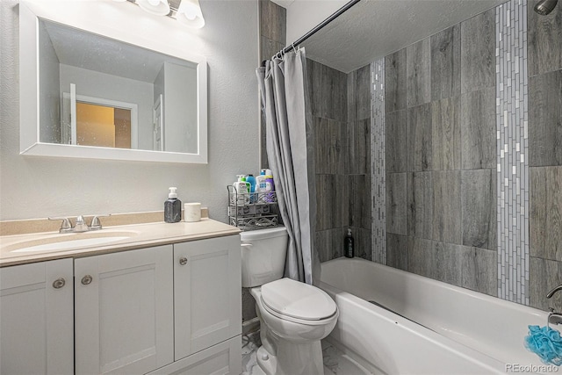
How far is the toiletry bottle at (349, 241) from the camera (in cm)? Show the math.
Edge pixels: (348, 228), (349, 258)
Real size ≈ 28.8 cm
Size in the image = √((349 - 348)² + (258 - 228)²) = 30 px
Focal length ≈ 240 px
Distance from the camera = focal length · real size / size in the image = 240 · 28.8 / 30 = 230.4 cm
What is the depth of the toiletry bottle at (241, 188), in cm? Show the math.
Edge pixels: (240, 174), (243, 205)
Real size ≈ 20.2 cm
Size in the image = √((243 - 240)² + (205 - 174)²) = 31 px
Distance from the camera = focal length · real size / size in the image = 240 · 20.2 / 31 = 156.4 cm
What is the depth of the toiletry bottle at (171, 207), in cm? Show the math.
Edge pixels: (173, 186), (172, 223)
Real size ≈ 20.6 cm
Size in the image = √((173 - 172)² + (223 - 186)²) = 37 px
Distance from the camera = focal length · real size / size in the image = 240 · 20.6 / 37 = 133.6 cm
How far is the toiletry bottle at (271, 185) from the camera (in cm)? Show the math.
Edge pixels: (268, 169), (271, 202)
Real size ≈ 23.3 cm
Size in the image = √((271 - 268)² + (202 - 169)²) = 33 px
Distance from the camera = focal length · real size / size in the image = 240 · 23.3 / 33 = 169.5 cm
